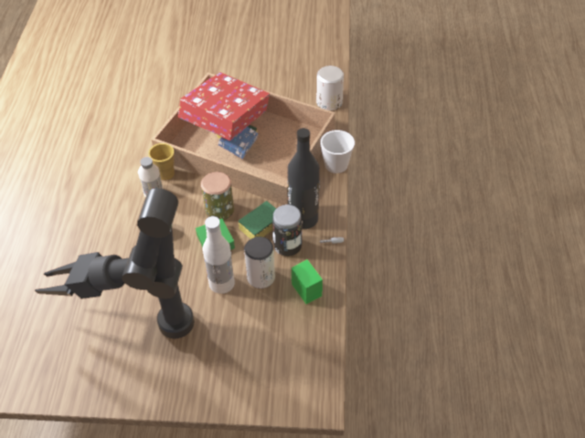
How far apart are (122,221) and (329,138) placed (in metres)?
0.58

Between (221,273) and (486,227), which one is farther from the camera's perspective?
(486,227)

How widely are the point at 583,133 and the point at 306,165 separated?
1.94m

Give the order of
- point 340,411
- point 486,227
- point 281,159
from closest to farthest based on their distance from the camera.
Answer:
1. point 340,411
2. point 281,159
3. point 486,227

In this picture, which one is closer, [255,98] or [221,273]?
[221,273]

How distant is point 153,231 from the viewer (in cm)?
134.1

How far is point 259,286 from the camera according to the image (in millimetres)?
1716

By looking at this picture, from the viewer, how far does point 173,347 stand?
162.9 cm

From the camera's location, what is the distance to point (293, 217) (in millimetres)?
1700

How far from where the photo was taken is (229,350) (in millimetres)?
1622

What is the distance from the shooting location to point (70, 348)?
1631 mm

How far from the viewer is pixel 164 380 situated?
5.181 feet

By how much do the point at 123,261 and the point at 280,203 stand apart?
0.54m

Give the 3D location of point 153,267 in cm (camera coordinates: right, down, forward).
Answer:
(-27.4, 9.6, 143.6)

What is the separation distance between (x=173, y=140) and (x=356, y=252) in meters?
1.00

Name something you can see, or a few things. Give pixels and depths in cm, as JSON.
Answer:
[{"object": "cup", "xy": [338, 146], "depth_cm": 196.3}]

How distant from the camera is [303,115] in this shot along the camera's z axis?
6.711 feet

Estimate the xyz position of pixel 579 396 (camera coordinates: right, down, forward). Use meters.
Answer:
(0.942, 0.583, 2.398)
